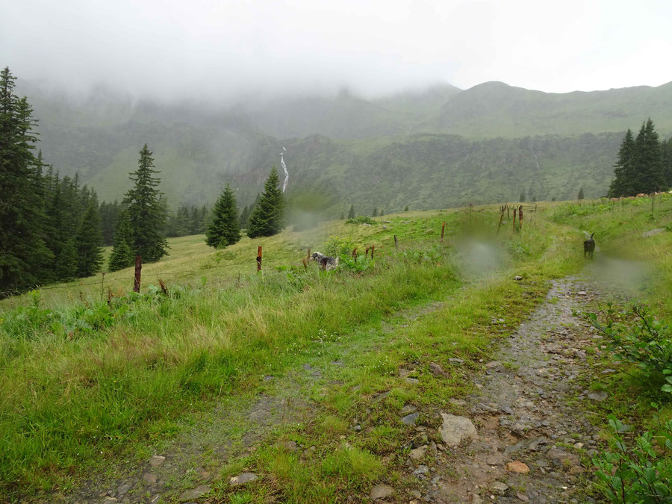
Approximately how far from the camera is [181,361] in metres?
4.70

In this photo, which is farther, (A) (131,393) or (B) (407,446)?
(A) (131,393)

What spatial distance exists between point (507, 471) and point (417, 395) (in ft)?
4.13

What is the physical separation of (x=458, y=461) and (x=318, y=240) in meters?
23.5

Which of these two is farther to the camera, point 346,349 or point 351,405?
point 346,349

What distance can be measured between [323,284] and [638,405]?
21.8 feet

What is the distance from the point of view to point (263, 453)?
320cm

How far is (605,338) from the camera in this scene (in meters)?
5.18

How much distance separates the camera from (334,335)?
651 cm

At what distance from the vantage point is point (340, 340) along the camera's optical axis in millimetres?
6363

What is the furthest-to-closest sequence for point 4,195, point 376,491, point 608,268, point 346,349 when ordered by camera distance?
point 4,195 > point 608,268 > point 346,349 > point 376,491

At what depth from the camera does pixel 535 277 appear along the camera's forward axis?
428 inches

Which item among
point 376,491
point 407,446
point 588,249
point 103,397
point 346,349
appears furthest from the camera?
point 588,249

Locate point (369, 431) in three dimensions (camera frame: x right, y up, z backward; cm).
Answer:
(37, -198, -344)

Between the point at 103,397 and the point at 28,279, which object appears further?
the point at 28,279

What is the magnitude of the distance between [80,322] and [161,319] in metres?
1.42

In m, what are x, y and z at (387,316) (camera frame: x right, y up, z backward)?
(1.28, -1.61, -7.78)

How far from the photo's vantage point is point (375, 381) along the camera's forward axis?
4445mm

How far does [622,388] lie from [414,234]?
20.2 meters

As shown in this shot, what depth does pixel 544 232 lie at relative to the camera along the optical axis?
20844 mm

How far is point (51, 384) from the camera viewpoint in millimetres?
4070

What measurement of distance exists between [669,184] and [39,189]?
89.6 meters

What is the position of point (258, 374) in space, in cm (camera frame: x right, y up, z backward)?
(-123, -195, -495)
